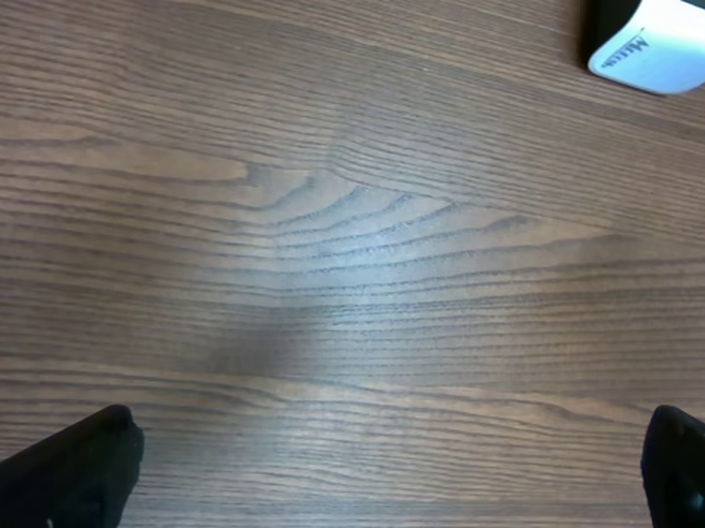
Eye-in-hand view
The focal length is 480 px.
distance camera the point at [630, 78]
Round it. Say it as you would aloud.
thirty-three centimetres

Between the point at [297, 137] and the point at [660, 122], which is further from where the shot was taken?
the point at [660, 122]

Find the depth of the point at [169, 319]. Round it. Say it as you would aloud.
twenty-seven centimetres

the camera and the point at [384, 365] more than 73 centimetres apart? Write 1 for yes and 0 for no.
0

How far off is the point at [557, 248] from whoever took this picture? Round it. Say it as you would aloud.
thirty-three centimetres

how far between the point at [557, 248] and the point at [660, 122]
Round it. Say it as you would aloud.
thirteen centimetres

